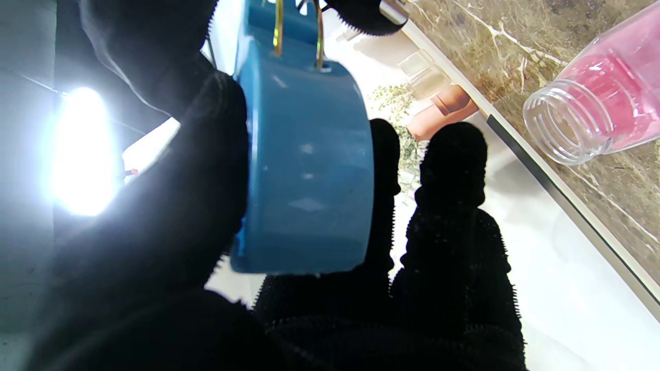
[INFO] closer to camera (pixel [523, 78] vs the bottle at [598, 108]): the bottle at [598, 108]
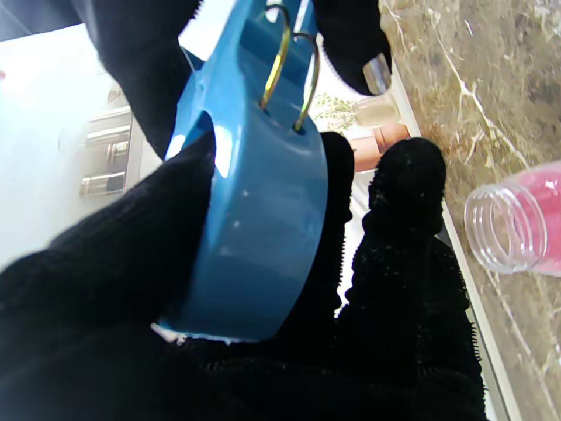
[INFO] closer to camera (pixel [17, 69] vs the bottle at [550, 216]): the bottle at [550, 216]
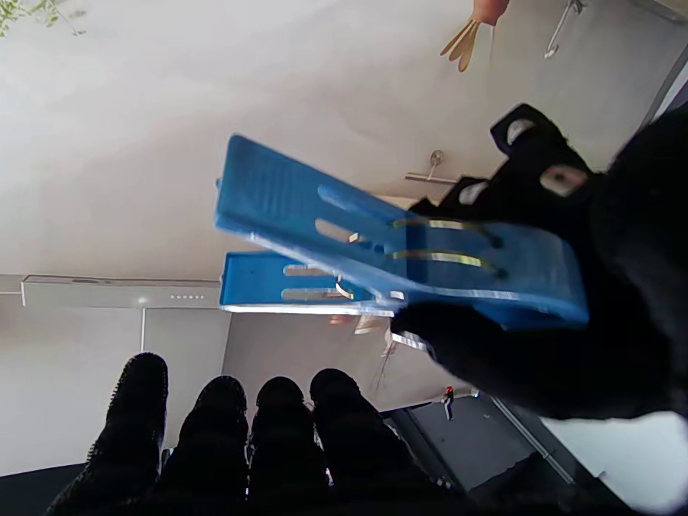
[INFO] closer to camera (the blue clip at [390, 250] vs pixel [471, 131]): the blue clip at [390, 250]
